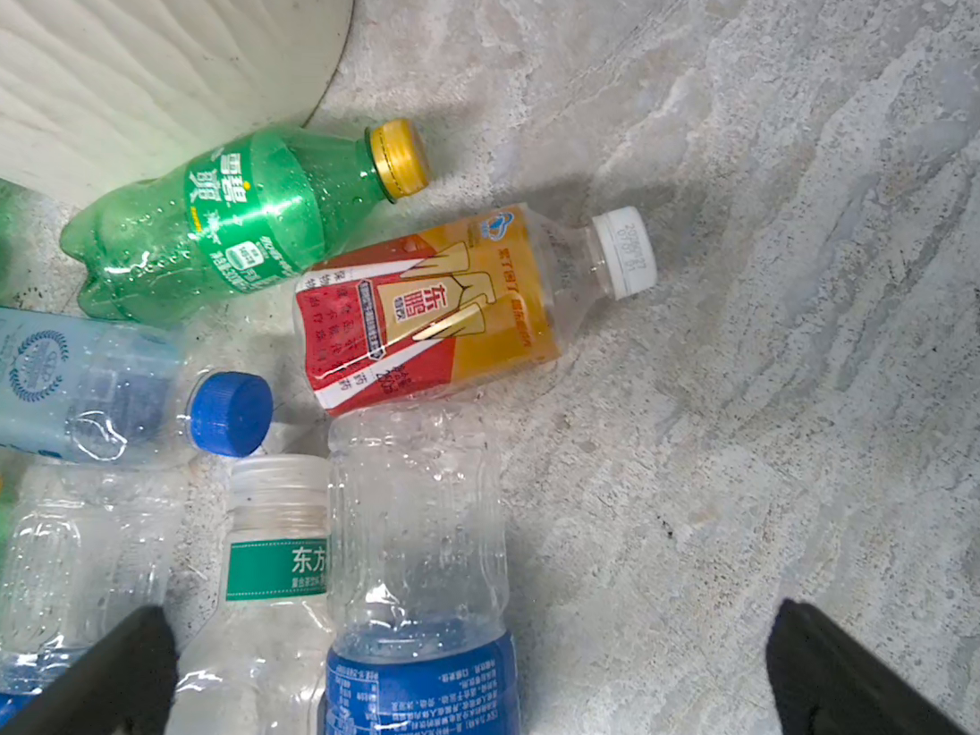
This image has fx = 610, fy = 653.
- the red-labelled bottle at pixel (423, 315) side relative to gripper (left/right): Left
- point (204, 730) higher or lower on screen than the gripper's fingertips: Lower
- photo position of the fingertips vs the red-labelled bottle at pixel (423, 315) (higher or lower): Lower
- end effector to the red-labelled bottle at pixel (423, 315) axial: 12 centimetres
